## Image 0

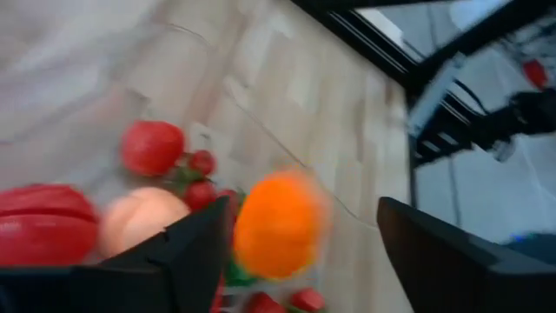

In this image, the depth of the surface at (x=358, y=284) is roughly 12.1 inches.
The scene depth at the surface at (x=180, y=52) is 11.7 inches.
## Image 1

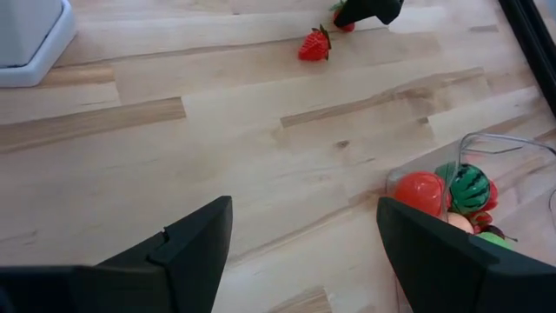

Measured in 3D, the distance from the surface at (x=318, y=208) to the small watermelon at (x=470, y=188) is 6.9 inches.
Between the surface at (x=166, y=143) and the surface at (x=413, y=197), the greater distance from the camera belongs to the surface at (x=413, y=197).
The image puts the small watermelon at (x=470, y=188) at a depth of 12.3 inches.
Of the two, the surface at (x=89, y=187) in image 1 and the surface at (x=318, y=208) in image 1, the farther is the surface at (x=318, y=208) in image 1.
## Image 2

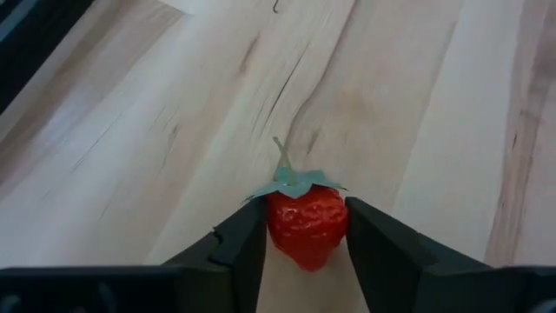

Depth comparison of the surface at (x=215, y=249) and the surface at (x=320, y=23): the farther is the surface at (x=320, y=23).
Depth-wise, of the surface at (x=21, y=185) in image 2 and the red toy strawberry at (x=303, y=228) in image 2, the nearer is the red toy strawberry at (x=303, y=228) in image 2.
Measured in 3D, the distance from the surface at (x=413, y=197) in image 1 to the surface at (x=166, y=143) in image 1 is 10.4 inches.
